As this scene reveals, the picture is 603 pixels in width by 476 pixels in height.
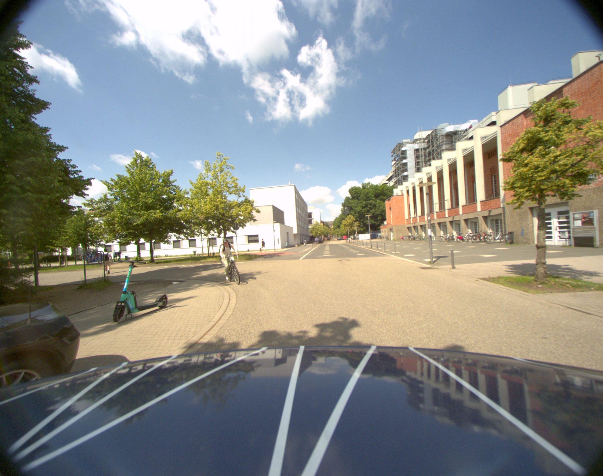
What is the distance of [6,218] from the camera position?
5.75m

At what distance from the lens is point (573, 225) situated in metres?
11.2

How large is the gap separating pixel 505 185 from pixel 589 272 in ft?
13.0

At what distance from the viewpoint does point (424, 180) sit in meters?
33.3

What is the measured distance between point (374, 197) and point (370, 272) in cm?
6615

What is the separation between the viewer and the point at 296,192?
58.8 m

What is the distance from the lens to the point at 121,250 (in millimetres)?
32977

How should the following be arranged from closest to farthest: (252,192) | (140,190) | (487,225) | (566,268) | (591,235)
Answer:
(566,268)
(591,235)
(140,190)
(487,225)
(252,192)

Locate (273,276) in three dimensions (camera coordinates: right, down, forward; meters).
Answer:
(-1.32, 1.61, 9.48)

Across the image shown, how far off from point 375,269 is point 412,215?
34.0 m

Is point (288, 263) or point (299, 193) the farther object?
point (299, 193)

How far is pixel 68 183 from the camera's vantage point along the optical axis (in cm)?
805

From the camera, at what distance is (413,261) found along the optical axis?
11.5 m

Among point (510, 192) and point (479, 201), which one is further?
point (479, 201)

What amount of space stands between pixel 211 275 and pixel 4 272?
648cm

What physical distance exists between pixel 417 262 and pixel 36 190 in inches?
600

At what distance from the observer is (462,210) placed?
80.1ft

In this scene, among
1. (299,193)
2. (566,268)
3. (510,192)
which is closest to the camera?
(510,192)

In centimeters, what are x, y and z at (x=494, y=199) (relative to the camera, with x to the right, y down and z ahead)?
(1780, -378, 1970)

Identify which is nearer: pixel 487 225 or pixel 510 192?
pixel 510 192

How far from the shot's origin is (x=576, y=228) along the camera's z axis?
36.5 feet

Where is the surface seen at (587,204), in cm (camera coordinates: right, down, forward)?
(1472, -187, 1095)

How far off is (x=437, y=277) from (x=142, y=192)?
67.3ft
